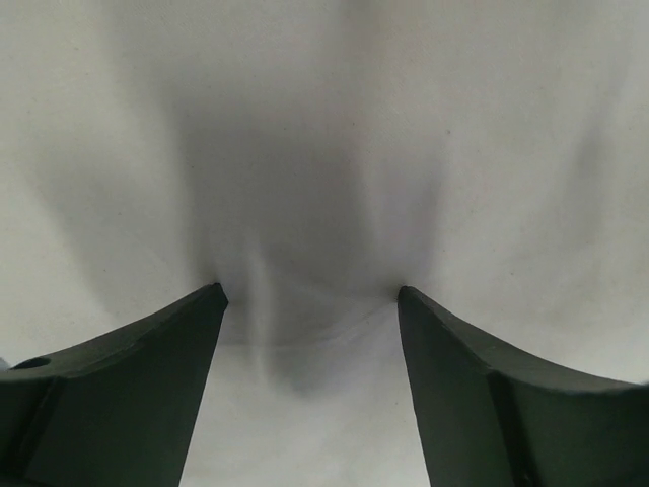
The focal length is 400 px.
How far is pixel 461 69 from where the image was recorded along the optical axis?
0.399 feet

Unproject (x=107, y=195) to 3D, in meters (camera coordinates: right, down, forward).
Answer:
(-0.074, -0.017, 0.135)

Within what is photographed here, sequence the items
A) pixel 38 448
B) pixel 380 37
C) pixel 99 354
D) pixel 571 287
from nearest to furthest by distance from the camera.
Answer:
pixel 38 448 → pixel 99 354 → pixel 380 37 → pixel 571 287

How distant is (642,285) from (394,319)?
10.5 centimetres

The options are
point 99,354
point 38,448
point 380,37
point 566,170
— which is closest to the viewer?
point 38,448

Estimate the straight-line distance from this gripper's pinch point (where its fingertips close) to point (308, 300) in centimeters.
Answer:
1.0

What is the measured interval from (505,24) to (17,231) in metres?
0.17

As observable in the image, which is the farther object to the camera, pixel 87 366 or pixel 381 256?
pixel 381 256

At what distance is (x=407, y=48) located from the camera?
0.12 metres

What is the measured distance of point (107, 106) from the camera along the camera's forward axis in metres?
0.12

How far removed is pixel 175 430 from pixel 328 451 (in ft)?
0.39

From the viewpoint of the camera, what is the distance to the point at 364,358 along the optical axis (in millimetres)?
173

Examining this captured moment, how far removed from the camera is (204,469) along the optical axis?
203 mm

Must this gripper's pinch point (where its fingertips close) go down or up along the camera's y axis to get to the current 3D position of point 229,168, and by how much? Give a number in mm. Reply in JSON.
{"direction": "up", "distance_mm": 43}

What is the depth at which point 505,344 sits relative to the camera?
0.09 metres

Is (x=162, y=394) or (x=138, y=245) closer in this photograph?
(x=162, y=394)

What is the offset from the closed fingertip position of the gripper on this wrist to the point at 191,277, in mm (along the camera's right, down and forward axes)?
(-44, -6, 1)

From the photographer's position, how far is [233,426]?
0.19 m

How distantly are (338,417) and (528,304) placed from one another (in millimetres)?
101

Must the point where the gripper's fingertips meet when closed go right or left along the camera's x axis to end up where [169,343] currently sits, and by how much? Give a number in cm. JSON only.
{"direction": "left", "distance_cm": 3.4}

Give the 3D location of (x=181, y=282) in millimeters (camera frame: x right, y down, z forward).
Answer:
(-54, 14, 151)

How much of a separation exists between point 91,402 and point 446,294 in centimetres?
12.9

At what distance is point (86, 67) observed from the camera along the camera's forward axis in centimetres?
11.8

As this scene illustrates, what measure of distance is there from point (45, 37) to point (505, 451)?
0.502 feet

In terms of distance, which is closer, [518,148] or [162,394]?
[162,394]

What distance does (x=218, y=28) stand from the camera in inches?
4.52

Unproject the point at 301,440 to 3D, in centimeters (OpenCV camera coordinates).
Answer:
(-1.1, 9.7, 19.7)
